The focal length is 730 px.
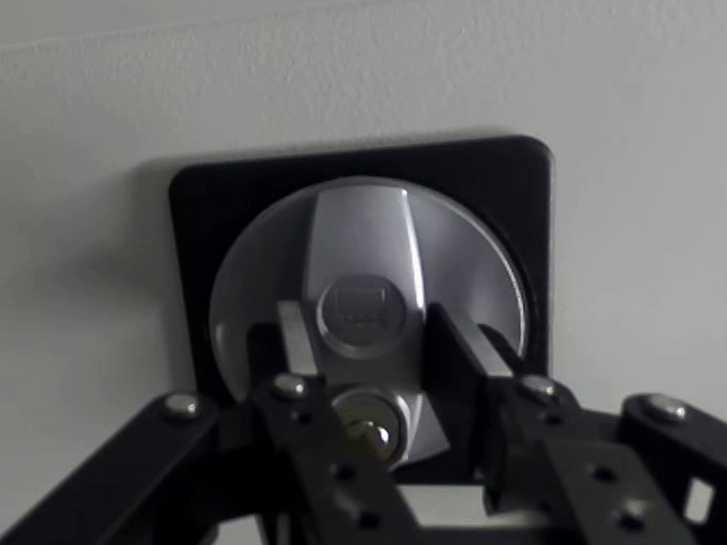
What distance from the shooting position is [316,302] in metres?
0.168

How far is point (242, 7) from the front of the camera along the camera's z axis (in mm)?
528

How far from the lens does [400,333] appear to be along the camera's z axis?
170 mm

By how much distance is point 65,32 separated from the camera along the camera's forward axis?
531 millimetres

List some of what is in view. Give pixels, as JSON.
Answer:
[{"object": "silver knob", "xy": [364, 303]}, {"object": "square black plate", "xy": [504, 186]}]

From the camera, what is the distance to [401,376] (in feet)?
0.566

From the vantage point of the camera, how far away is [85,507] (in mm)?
93

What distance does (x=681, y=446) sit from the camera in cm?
12.1

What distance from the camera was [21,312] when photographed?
186mm
